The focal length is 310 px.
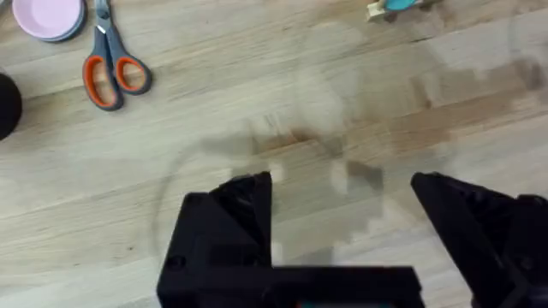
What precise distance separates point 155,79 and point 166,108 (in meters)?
0.039

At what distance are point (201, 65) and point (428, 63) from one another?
29.3 cm

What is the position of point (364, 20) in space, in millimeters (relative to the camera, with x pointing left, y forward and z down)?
(-120, 405, -178)

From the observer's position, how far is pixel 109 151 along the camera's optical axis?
0.389 metres

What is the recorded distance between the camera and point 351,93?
401mm

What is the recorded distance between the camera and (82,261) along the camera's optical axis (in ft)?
1.259

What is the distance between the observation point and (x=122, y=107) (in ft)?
1.285

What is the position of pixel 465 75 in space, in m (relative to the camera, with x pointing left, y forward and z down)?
(-0.252, 0.406, -0.106)

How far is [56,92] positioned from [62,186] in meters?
0.117

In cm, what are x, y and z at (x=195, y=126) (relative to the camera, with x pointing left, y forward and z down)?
(9.6, 39.3, -3.9)

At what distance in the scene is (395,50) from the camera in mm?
404

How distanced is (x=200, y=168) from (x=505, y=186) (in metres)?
0.392

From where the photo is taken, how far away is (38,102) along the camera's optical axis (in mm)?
389

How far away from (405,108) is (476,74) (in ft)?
0.345

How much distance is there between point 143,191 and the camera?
1.276ft

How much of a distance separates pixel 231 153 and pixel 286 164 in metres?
0.071

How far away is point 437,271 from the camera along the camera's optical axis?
1.298ft

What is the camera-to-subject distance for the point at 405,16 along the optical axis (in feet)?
1.331
